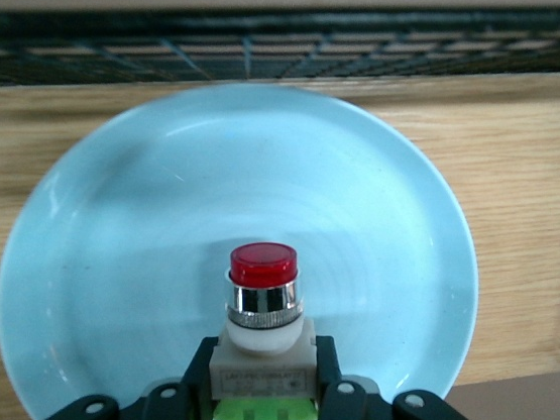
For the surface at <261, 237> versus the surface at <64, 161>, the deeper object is the surface at <261, 237>.
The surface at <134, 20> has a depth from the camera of 3 inches.
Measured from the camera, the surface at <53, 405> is 6 inches away.
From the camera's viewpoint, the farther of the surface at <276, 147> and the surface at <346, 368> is the surface at <346, 368>.
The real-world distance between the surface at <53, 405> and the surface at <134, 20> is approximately 6 inches.
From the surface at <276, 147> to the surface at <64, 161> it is 3 inches.
